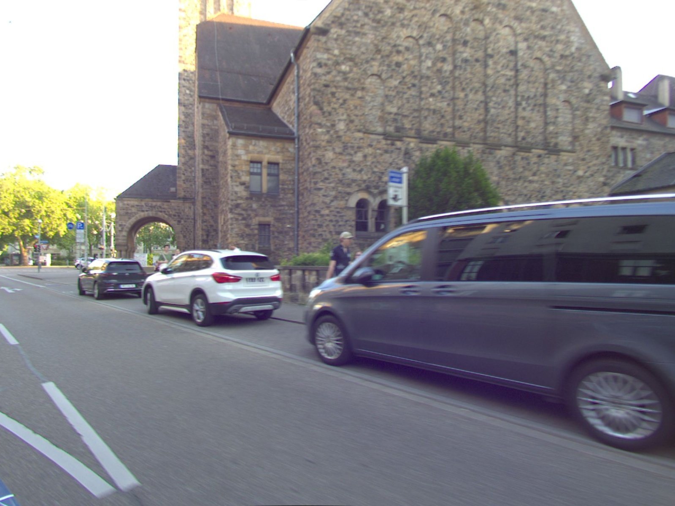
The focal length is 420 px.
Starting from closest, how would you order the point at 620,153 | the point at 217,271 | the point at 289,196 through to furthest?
the point at 217,271 → the point at 289,196 → the point at 620,153

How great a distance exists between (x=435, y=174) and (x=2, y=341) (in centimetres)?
1466

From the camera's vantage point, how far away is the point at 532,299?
374 centimetres

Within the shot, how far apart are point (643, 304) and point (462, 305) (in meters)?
1.40

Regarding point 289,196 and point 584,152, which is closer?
point 289,196

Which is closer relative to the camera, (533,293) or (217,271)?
(533,293)

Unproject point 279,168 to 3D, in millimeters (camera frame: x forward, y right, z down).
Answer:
(19392, -2724, -3814)

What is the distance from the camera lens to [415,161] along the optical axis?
19098 mm

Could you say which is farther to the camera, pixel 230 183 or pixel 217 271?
pixel 230 183

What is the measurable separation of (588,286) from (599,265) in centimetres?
19

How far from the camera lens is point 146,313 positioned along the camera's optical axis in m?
10.4

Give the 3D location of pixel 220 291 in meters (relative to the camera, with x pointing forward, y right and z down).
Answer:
(8.18, -2.34, 0.74)

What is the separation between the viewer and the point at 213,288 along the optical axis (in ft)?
27.1

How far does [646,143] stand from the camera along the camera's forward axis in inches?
1080

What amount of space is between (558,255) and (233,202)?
16438 mm

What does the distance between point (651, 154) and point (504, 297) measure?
30.3 m

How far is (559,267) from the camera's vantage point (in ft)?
12.1

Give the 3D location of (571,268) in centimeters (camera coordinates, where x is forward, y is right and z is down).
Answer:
(359, 189, 12)

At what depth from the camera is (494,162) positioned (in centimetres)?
2058

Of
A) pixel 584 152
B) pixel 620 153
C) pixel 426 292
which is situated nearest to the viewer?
pixel 426 292

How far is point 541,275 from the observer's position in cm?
375

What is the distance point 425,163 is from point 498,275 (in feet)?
46.9

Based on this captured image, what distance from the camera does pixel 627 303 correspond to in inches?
130
